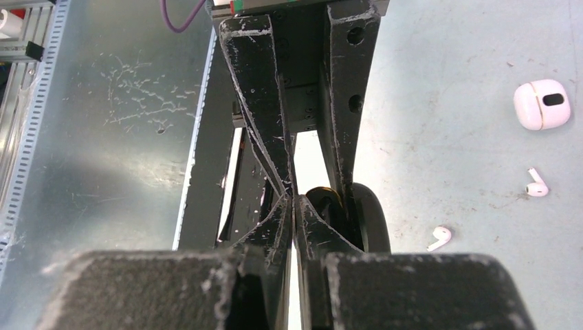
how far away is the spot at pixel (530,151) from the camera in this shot 323 millimeters
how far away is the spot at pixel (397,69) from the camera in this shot 378 millimeters
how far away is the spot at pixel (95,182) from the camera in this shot 488 millimeters
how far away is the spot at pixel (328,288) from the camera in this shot 32 millimeters
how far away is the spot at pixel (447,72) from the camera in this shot 360 millimeters
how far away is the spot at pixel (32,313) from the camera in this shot 483 millimeters
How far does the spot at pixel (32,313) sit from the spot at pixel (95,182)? 237 millimeters
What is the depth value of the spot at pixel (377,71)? 385 millimeters
